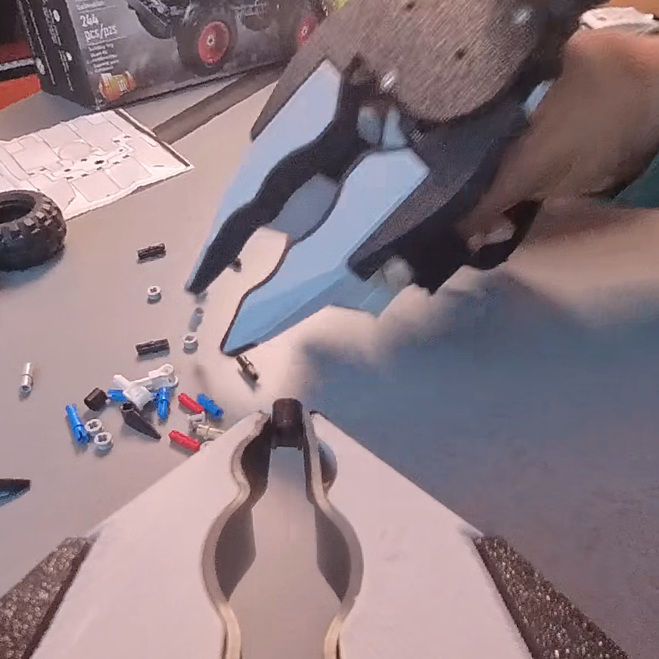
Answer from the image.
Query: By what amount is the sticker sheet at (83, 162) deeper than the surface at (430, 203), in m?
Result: 0.240
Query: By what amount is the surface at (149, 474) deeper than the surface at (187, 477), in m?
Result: 0.134
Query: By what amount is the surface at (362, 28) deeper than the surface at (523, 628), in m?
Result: 0.178
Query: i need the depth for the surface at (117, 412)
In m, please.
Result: 0.270
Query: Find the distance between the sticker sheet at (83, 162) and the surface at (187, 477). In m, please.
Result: 0.408
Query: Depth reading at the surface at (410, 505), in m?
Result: 0.101
